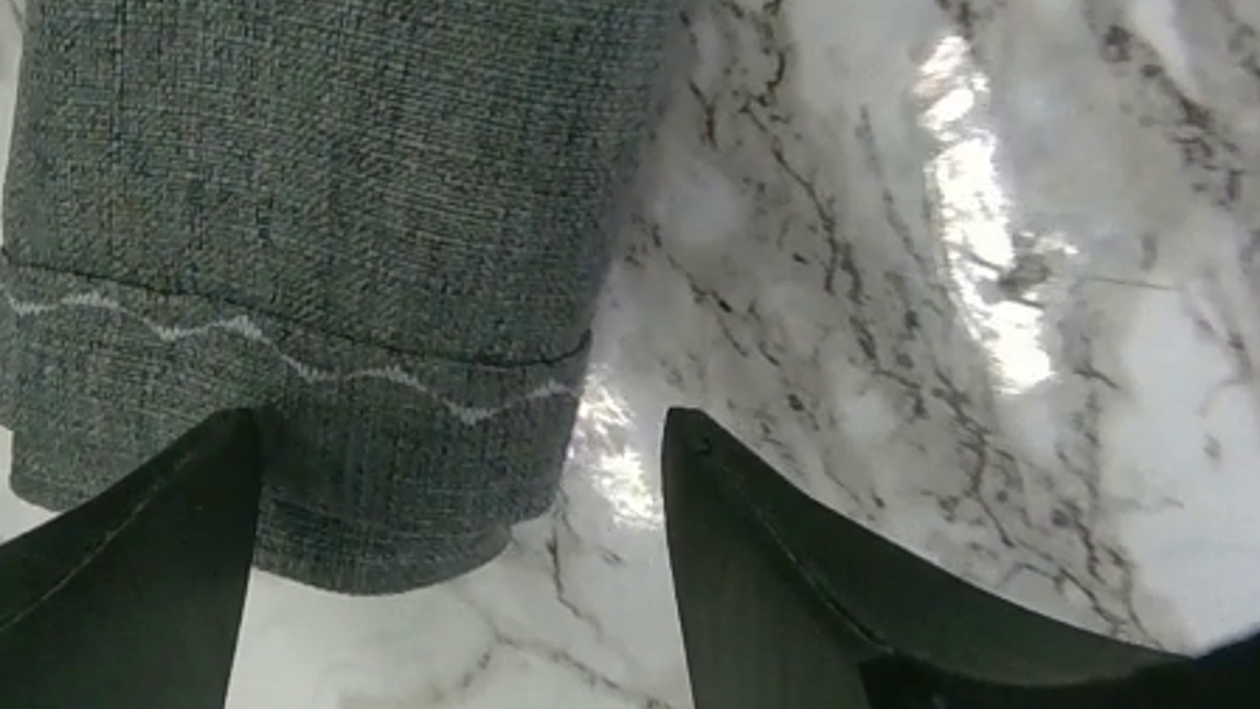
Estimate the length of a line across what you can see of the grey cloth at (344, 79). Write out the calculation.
Physical span ≈ 8.2 cm
Opposite edges: (26, 50), (653, 109)
Span in the image = sqrt((653 - 26)^2 + (109 - 50)^2) = 630 px
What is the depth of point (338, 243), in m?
0.144
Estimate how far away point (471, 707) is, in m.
0.209
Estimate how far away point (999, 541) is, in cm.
17.4
